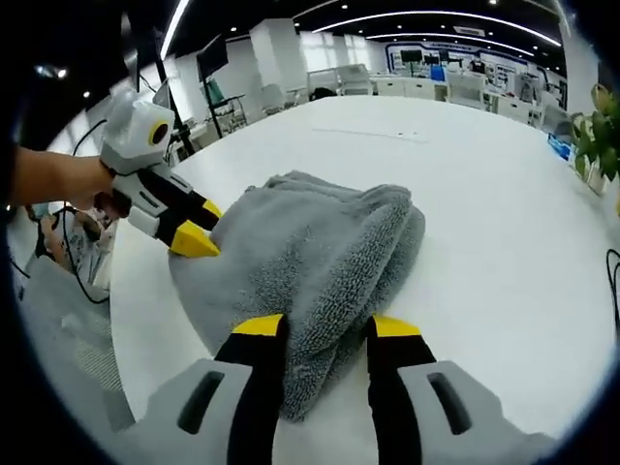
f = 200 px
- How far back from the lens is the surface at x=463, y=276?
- about 5.2 in
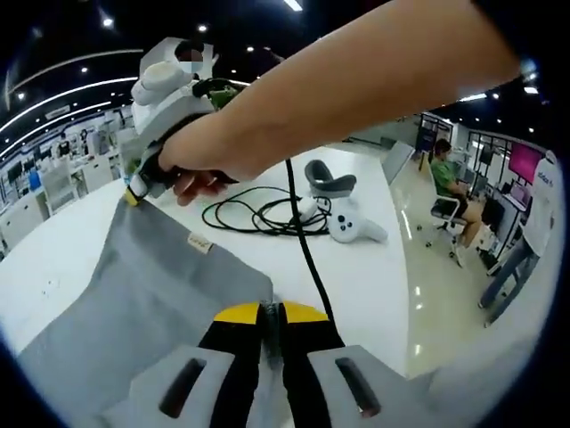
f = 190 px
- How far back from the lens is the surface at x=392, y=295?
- about 9.7 in
